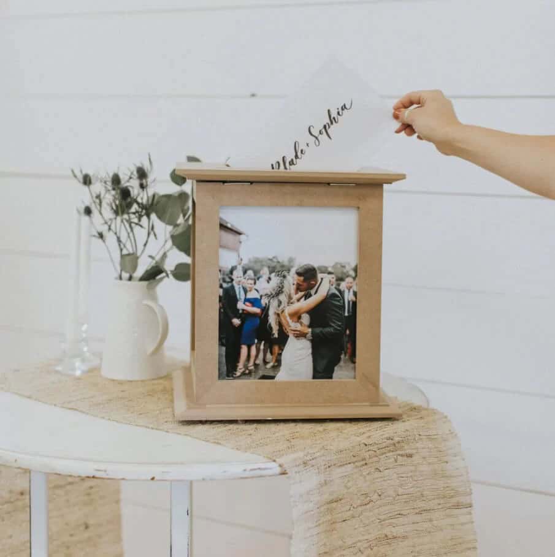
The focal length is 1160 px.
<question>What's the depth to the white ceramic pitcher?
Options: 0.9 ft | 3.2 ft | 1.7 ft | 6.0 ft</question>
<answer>6.0 ft</answer>
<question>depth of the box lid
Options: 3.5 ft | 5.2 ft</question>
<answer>5.2 ft</answer>
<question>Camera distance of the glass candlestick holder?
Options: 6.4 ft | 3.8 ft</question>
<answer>6.4 ft</answer>
